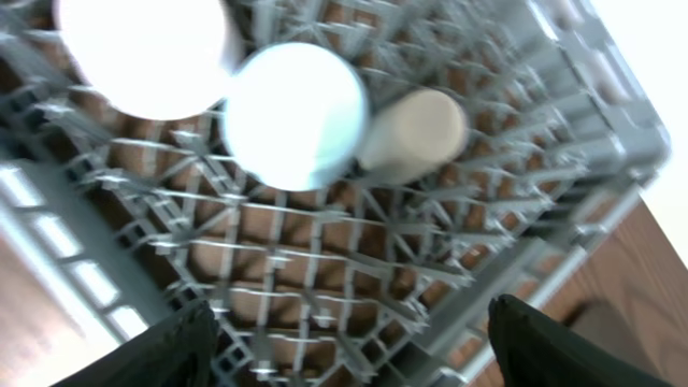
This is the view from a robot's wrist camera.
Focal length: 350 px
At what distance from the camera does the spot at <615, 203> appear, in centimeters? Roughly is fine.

Roughly 33 centimeters.

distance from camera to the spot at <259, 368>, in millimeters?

Roughly 250 millimeters.

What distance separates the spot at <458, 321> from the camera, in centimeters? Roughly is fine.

Roughly 32 centimeters.

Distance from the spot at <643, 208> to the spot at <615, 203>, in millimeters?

Roughly 195 millimeters.

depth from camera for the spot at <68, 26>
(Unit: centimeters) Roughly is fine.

Roughly 22 centimeters.

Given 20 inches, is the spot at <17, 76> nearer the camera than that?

Yes.

